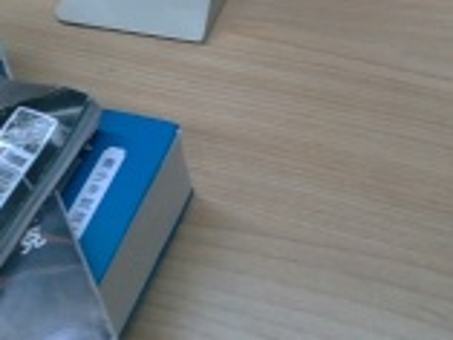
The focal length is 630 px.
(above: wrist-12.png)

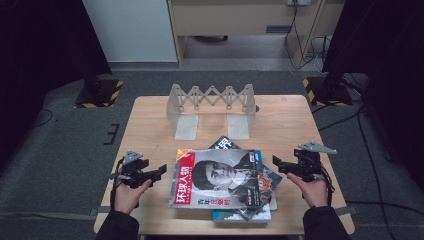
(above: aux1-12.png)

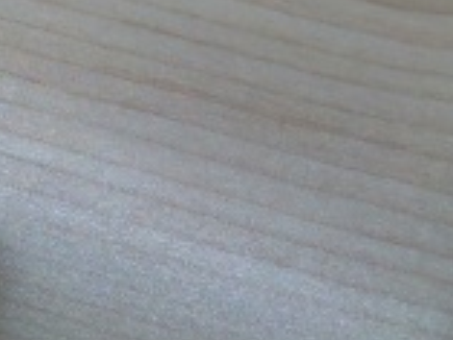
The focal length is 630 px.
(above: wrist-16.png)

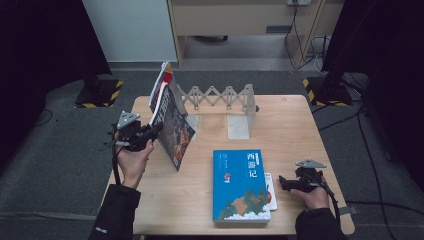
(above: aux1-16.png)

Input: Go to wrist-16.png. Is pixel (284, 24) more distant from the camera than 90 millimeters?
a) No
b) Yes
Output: b)
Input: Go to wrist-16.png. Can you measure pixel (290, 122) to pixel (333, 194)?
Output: 15 millimeters
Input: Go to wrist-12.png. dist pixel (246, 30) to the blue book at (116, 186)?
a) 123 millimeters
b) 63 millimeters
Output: a)
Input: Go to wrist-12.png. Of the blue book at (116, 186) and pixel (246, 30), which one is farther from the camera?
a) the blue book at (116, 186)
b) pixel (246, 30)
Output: b)
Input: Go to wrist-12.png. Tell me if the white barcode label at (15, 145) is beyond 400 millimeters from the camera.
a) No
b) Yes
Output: a)
